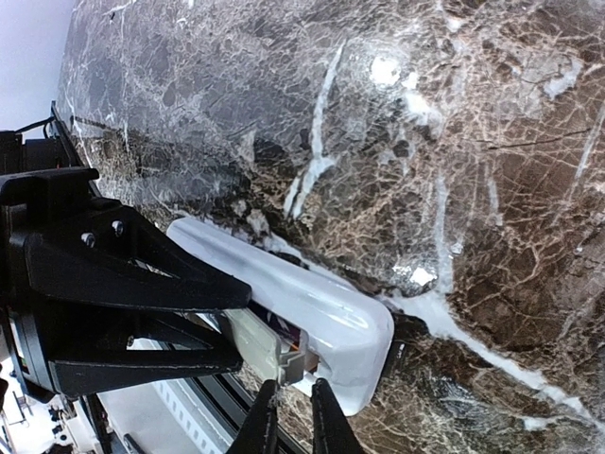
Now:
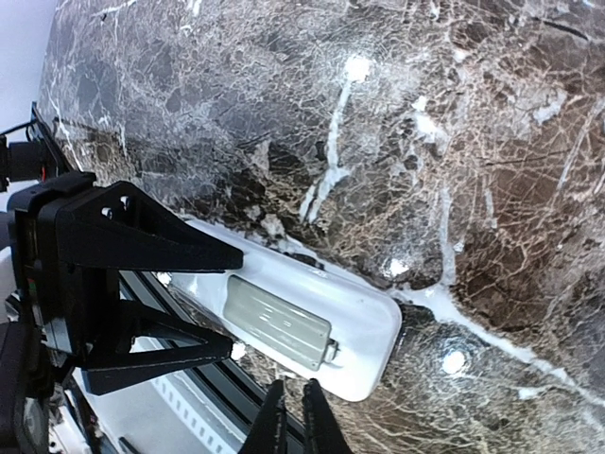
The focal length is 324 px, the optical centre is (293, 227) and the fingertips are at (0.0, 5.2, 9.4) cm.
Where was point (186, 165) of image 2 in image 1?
[179, 159]
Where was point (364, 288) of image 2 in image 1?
[350, 294]
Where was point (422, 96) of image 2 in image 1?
[412, 72]
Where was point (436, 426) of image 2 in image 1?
[428, 452]
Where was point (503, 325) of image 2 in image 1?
[508, 344]
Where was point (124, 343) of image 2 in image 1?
[112, 339]
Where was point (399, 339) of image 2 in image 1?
[389, 353]
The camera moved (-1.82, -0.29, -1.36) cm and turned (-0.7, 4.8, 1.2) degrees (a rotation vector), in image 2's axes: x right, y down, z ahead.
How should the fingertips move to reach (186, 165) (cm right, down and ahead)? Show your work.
In image 1: (179, 159)
Lens distortion: small
Without the rotation = (179, 159) rotated by (0.7, -4.8, -1.2) degrees = (146, 155)
Parallax in x = 146 - 186 = -40 px
Pixels from centre = 146 - 293 = -147 px
Depth = (focal length · move right - pixels from centre · move ahead) / parallax = (324 · (-1.82) - (-147) · (-1.36)) / (-40) = (-589.68 - 199.92) / (-40) = -789.6 / (-40) = 19.7 cm
Right of the camera ≈ -6.9 cm
Down from the camera ≈ -4.0 cm
Offset = (right, down, depth) - fingertips = (-6.9, -4.0, 19.7) - (0.0, 5.2, 9.4) = (-6.9, -9.2, 10.3) cm
Between the fingers? no
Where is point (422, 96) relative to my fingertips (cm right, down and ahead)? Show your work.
In image 1: (412, 72)
Lens distortion: noticeable, but triangulation still works here
Without the rotation = (412, 72) rotated by (0.7, -4.8, -1.2) degrees = (379, 69)
Parallax in x = 379 - 422 = -43 px
Pixels from centre = 379 - 293 = 86 px
Depth = (focal length · move right - pixels from centre · move ahead) / parallax = (324 · (-1.82) - 86 · (-1.36)) / (-43) = (-589.68 - (-116.96)) / (-43) = -472.72 / (-43) = 11.0 cm
Right of the camera ≈ 4.9 cm
Down from the camera ≈ -5.0 cm
Offset = (right, down, depth) - fingertips = (4.9, -5.0, 11.0) - (0.0, 5.2, 9.4) = (4.9, -10.2, 1.6) cm
Between the fingers? no
